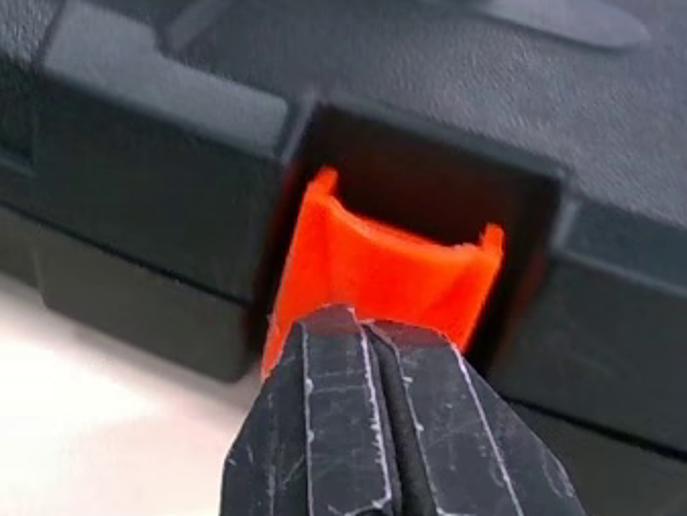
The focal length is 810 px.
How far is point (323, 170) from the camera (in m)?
0.119
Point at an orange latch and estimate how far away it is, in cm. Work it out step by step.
Position in the image: (392, 276)
Opposite edges: (287, 267), (476, 324)
Apparent size = √((476 − 287)² + (324 − 267)²) = 197 px
Actual size ≈ 3.0 cm
Depth = focal length × actual size ÷ apparent size = 810 × 3.0 ÷ 197 = 12.3 cm
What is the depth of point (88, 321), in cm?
15.2
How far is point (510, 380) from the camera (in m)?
0.124
